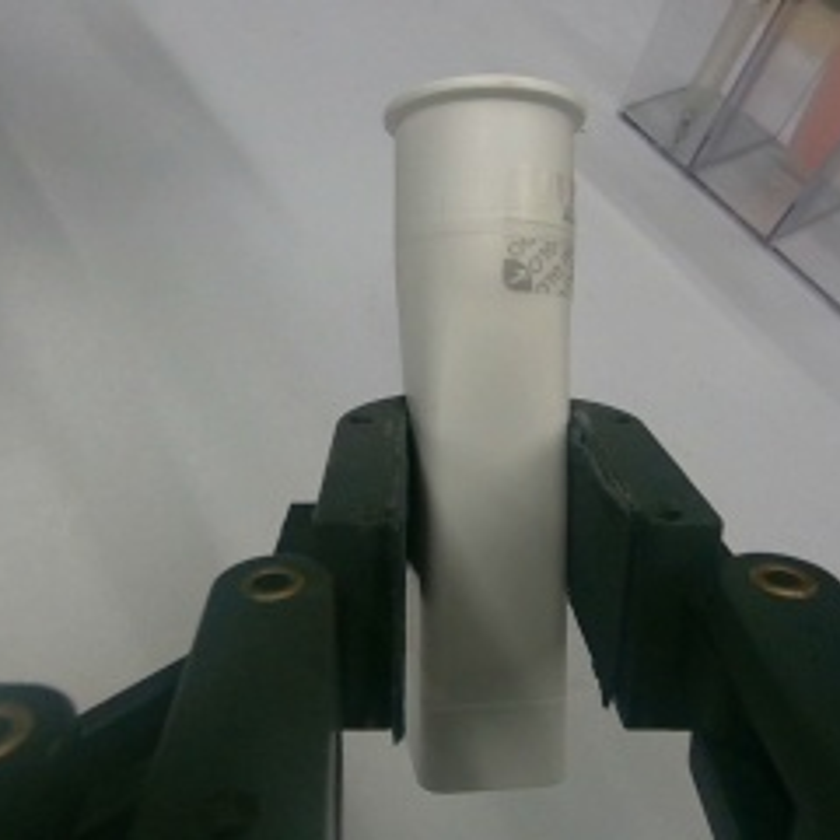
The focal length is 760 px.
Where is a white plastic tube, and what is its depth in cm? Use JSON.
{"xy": [484, 131], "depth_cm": 7.6}
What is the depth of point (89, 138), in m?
0.247
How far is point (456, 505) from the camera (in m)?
0.078
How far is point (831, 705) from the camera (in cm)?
5.2
